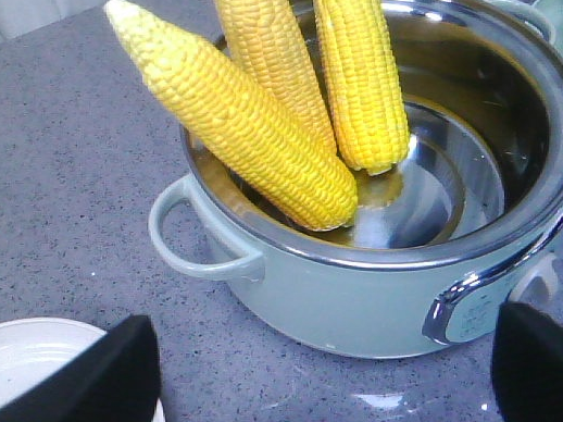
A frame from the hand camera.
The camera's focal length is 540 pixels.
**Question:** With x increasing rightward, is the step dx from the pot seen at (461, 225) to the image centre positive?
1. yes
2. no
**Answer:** 2

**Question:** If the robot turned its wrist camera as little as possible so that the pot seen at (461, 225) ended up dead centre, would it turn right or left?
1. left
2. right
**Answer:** 2

